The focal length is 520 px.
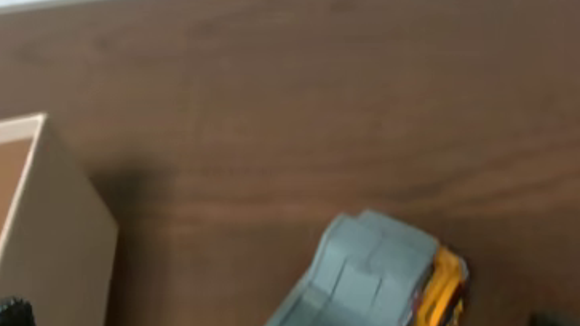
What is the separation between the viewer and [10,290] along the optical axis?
0.704 feet

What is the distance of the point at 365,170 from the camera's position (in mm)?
346

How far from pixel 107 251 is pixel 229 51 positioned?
0.226m

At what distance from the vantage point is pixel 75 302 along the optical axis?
0.268 meters

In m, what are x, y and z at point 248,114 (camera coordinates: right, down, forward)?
(-0.033, -0.038, 0.404)

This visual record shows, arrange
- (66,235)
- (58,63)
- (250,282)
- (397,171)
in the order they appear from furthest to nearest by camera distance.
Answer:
(58,63)
(397,171)
(250,282)
(66,235)

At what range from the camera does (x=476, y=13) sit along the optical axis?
0.452 meters

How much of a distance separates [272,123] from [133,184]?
4.38 inches

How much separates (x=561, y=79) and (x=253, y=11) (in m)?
0.282

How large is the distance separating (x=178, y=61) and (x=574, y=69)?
323 millimetres

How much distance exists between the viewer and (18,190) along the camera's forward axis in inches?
9.20

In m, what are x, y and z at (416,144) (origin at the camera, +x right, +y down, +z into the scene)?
(0.086, -0.013, 0.356)

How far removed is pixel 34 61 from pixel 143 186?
0.242m

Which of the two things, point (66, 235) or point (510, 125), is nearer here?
point (66, 235)

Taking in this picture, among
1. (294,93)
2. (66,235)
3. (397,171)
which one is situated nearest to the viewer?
(66,235)

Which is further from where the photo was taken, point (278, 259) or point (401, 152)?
point (401, 152)

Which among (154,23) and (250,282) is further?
(154,23)

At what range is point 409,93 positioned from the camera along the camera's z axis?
0.392 meters

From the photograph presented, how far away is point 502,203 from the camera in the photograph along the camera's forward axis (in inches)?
12.28

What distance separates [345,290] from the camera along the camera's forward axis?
8.34 inches

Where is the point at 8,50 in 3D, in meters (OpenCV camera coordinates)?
(-0.298, -0.119, 0.536)

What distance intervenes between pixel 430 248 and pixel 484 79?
0.223m

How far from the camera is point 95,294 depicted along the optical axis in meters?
0.289
